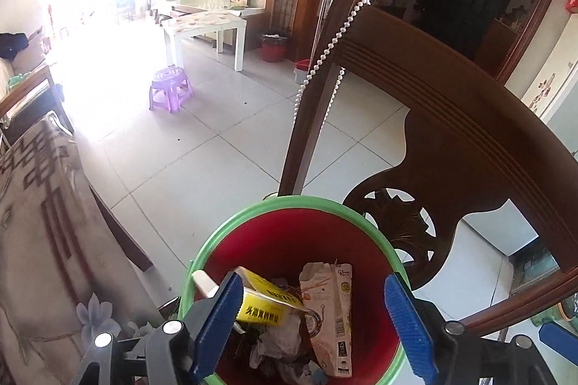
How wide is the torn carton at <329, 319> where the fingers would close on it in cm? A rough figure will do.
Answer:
6
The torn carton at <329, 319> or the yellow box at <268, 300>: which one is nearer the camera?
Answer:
yellow box
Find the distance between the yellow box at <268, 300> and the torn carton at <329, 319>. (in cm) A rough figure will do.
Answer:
10
